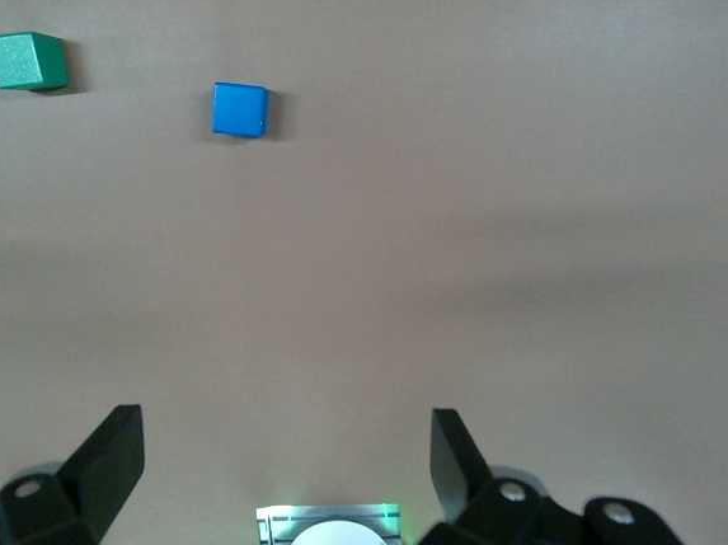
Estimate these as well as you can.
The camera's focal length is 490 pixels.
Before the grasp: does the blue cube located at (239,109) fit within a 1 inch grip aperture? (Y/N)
N
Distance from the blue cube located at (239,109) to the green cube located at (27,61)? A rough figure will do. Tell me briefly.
~8 inches
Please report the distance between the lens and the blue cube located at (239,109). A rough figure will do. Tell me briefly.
19 inches from the camera.
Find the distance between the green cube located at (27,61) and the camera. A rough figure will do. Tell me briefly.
Approximately 19 inches.
